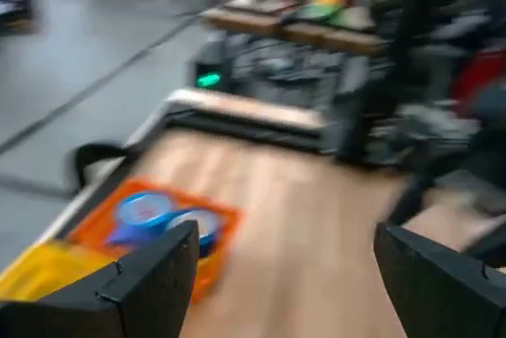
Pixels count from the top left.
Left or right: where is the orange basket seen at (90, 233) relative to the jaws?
left
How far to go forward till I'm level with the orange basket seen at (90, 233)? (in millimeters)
207
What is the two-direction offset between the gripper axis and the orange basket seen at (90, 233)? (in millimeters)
left by 187, then down by 109
